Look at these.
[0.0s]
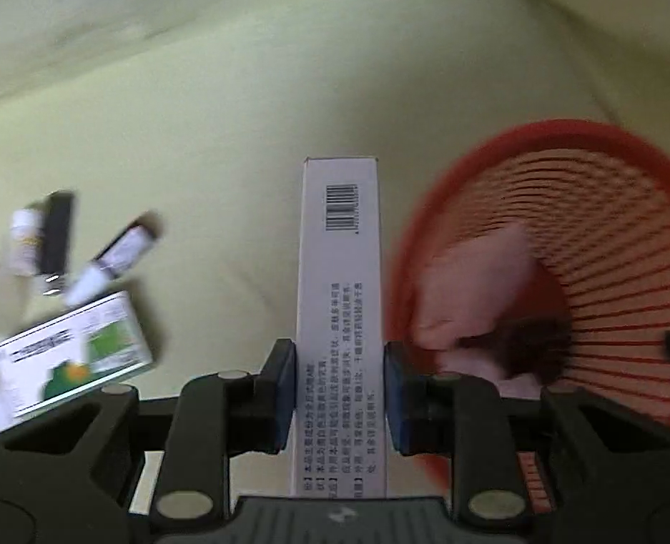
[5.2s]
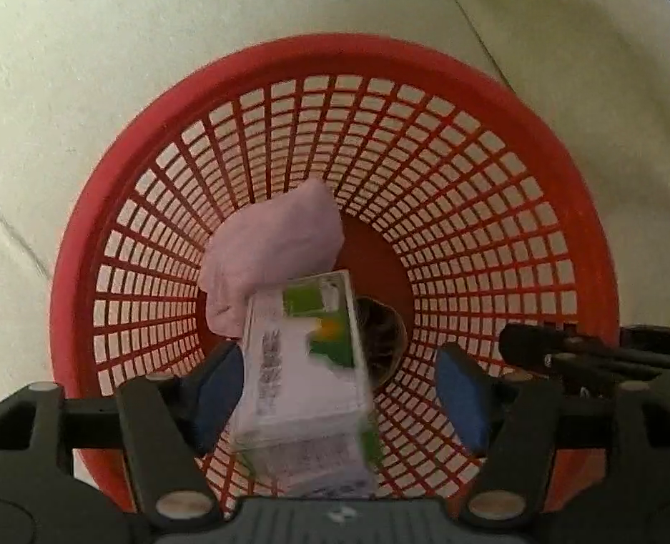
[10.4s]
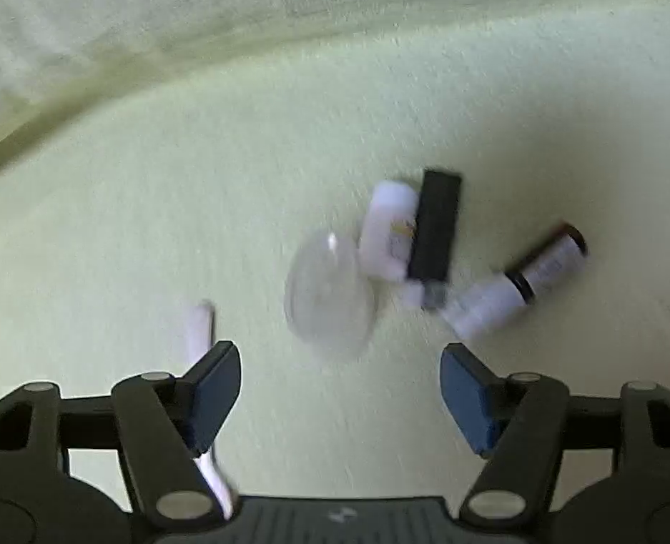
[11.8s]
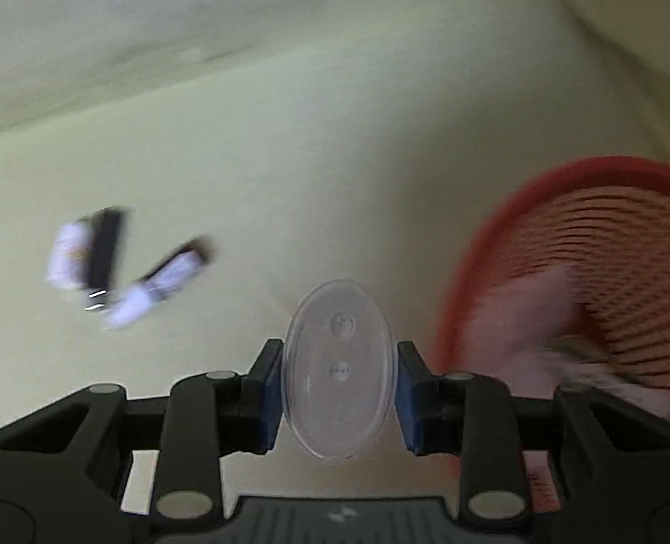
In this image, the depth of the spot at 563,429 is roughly 3.4 in.
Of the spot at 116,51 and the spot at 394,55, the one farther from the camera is the spot at 394,55.
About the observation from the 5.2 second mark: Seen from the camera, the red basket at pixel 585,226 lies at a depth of 7.4 in.
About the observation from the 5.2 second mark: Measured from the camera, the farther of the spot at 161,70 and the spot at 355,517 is the spot at 161,70.
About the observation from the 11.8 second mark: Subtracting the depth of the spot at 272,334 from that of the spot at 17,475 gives -13.4 in.
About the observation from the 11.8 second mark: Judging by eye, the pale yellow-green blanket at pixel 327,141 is 17.9 in from the camera.
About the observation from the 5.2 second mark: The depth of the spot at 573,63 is 16.4 in.
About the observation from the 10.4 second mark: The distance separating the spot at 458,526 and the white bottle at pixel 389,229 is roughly 9.4 in.
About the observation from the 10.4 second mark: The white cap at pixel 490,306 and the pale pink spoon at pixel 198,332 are 6.3 in apart.
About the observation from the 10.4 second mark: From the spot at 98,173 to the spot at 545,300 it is 11.6 in.
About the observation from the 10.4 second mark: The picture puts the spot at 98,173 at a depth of 13.4 in.
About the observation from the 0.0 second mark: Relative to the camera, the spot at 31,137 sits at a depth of 15.8 in.
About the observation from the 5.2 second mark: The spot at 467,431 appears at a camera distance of 4.3 in.
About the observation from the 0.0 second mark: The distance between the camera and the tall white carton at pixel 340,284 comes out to 5.9 in.
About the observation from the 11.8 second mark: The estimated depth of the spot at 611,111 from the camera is 19.3 in.
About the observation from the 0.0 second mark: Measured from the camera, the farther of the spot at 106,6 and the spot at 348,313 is the spot at 106,6.
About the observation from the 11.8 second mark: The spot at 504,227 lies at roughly 10.1 in from the camera.
